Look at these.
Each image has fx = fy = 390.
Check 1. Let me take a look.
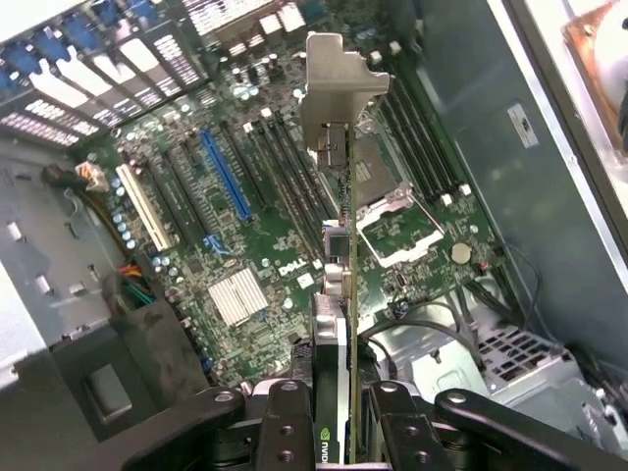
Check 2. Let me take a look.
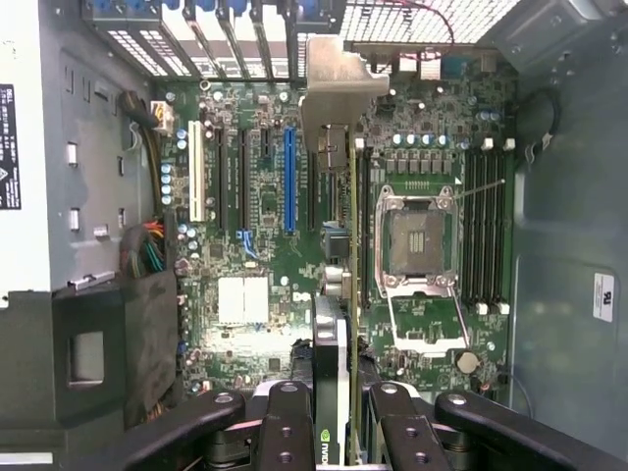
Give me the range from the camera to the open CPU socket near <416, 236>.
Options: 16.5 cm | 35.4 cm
35.4 cm
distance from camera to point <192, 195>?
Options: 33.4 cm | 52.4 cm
33.4 cm
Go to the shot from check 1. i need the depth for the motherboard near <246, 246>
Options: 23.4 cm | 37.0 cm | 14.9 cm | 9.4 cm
37.0 cm
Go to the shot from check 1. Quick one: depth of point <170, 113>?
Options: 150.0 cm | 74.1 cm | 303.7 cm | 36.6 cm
36.6 cm
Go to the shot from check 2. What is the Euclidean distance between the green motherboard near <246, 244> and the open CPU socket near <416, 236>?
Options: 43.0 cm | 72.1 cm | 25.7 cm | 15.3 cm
15.3 cm
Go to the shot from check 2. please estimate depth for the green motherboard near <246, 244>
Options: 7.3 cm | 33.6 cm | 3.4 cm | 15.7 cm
33.6 cm
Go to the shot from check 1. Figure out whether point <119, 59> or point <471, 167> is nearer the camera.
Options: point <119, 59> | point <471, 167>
point <119, 59>
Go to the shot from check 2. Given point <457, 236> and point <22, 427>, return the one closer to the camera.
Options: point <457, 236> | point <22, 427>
point <22, 427>
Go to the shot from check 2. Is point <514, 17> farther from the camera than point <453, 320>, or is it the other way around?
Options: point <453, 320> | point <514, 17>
point <453, 320>
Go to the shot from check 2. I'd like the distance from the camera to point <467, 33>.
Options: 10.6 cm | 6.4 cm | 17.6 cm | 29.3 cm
29.3 cm
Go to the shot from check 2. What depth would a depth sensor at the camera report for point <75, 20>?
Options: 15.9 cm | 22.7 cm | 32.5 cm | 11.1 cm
22.7 cm
